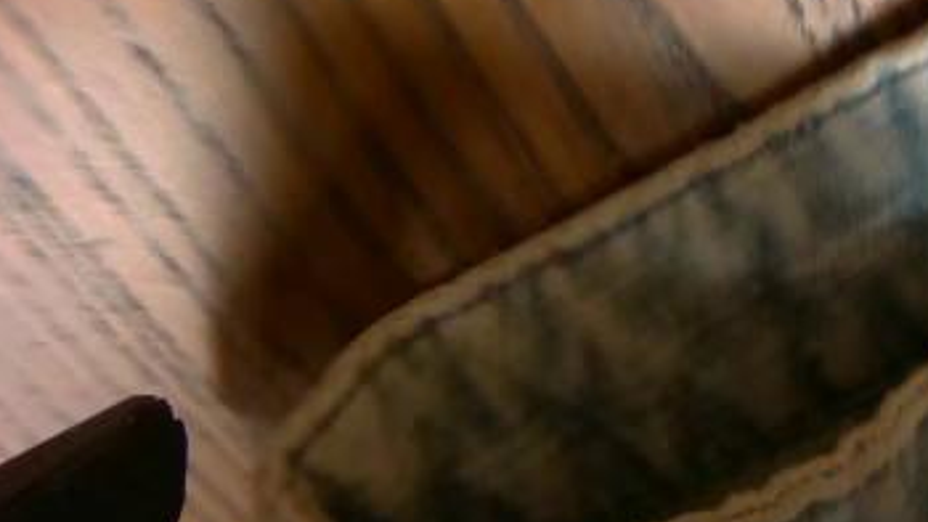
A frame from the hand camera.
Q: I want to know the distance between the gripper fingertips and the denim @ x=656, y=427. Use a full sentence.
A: The Euclidean distance from the gripper fingertips to the denim @ x=656, y=427 is 17 millimeters.
